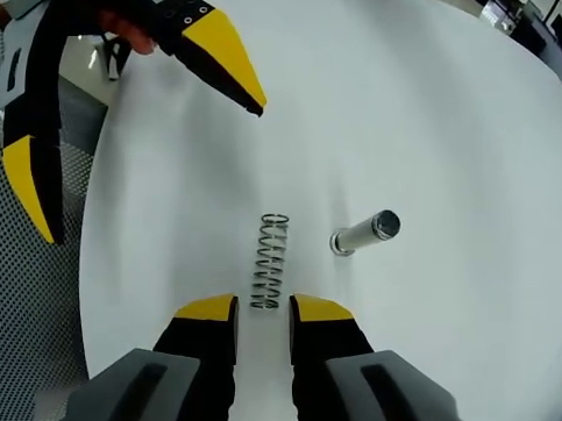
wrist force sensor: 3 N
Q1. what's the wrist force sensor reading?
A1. 3 N

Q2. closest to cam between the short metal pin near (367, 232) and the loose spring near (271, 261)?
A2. the short metal pin

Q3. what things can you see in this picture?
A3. a spring, a metal pin, a white table, gripper fingers

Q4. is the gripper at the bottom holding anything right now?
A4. no, it doesn't seem to be holding anything

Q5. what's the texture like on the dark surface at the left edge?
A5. mesh-like, with lots of tiny dots

